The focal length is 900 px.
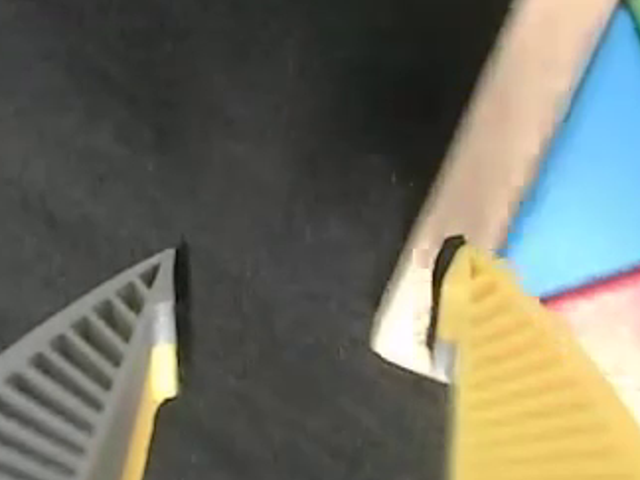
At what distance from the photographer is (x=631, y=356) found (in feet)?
0.44

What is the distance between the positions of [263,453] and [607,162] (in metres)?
0.07

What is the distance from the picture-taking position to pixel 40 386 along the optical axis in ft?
0.32

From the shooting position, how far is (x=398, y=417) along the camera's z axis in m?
0.15

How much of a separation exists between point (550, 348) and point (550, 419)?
13mm

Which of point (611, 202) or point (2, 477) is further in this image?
point (611, 202)

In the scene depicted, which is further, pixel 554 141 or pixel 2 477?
pixel 554 141

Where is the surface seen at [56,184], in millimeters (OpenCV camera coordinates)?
(-41, -8, 138)

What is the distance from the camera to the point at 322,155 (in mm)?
131

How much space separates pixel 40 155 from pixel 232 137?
0.03m

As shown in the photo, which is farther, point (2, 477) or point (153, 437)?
point (153, 437)

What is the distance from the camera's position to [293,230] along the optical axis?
0.448ft

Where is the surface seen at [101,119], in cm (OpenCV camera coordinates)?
(-3.3, -1.8, 13.2)

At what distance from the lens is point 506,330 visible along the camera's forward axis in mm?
113

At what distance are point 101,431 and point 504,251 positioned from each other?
0.07 m

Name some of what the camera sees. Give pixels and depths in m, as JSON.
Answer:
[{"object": "blue triangle", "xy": [611, 194], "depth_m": 0.127}]

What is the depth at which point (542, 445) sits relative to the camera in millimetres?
95

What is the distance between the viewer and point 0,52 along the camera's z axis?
0.13 meters
